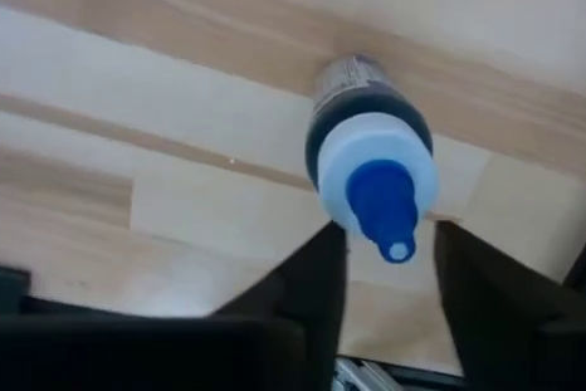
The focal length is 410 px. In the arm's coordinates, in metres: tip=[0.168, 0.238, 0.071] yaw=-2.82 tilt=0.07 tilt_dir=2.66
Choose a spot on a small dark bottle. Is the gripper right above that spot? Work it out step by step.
Small dark bottle: at (366, 127)
Where the gripper would land: (368, 130)
Gap right in the image ≈ -0.008 m
Gap up in the image ≈ 0.031 m
Image right, in the arm's axes = (cos(yaw), sin(yaw)) = (cos(-2.82), sin(-2.82)) = (-0.949, -0.316)
Image up, in the arm's axes = (-sin(yaw), cos(yaw)) = (0.316, -0.949)
Move = gap right × image right + gap up × image up = -0.008 × (-0.949, -0.316) + 0.031 × (0.316, -0.949) = (0.017, -0.027) m
Goal = tip + move = (0.168, 0.238) + (0.017, -0.027) = (0.185, 0.211) m
Length of the move = √(0.017² + (-0.027)²) = 0.032 m
Lined up (within 0.02 m)? 0.032 ≥ 0.02, so no
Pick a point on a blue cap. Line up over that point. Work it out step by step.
Blue cap: at (384, 205)
Where the gripper would land: (368, 130)
Gap right in the image ≈ -0.006 m (measured parallel to the ground, though from here the point appears right of the landing spot)
Gap up in the image ≈ 0.021 m (measured parallel to the ground, though from here the point appears below the landing spot)
Image right, in the arm's axes = (cos(yaw), sin(yaw)) = (cos(-2.82), sin(-2.82)) = (-0.949, -0.316)
Image up, in the arm's axes = (-sin(yaw), cos(yaw)) = (0.316, -0.949)
Move = gap right × image right + gap up × image up = -0.006 × (-0.949, -0.316) + 0.021 × (0.316, -0.949) = (0.012, -0.018) m
Goal = tip + move = (0.168, 0.238) + (0.012, -0.018) = (0.180, 0.220) m
Length of the move = √(0.012² + (-0.018)²) = 0.022 m
Lined up to begin with (within 0.02 m)? 0.022 ≥ 0.02, so no
